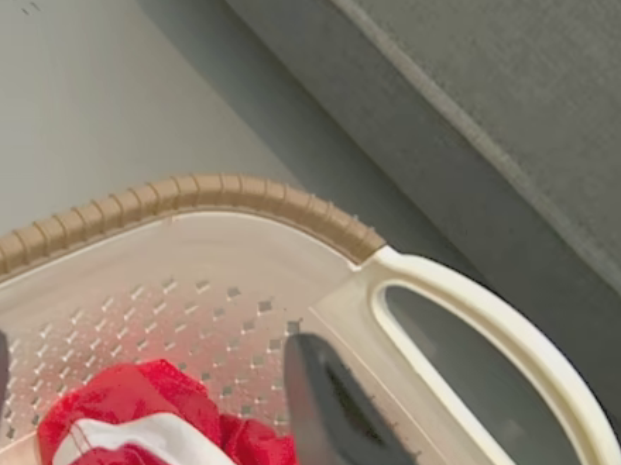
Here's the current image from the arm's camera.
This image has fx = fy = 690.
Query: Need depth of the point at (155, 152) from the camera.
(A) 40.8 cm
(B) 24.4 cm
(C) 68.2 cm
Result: (A)
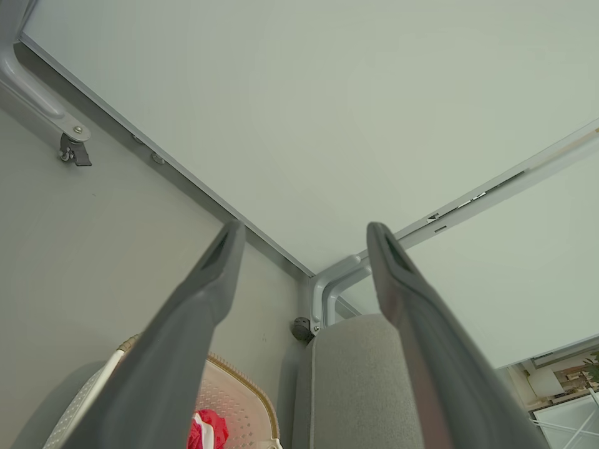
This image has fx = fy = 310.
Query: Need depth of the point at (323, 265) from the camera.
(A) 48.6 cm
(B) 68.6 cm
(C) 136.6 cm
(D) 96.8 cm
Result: (D)
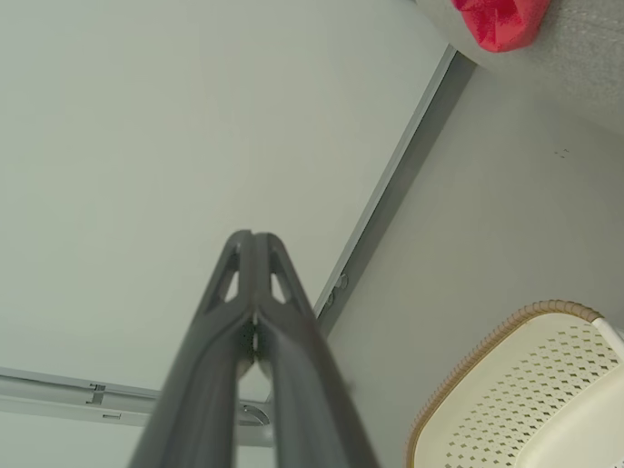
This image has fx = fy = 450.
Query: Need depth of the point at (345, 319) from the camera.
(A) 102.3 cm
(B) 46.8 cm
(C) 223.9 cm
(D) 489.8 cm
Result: (A)
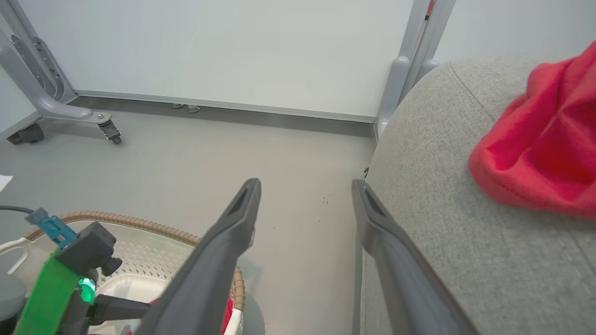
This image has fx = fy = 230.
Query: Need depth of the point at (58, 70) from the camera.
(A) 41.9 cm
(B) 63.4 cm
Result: (B)
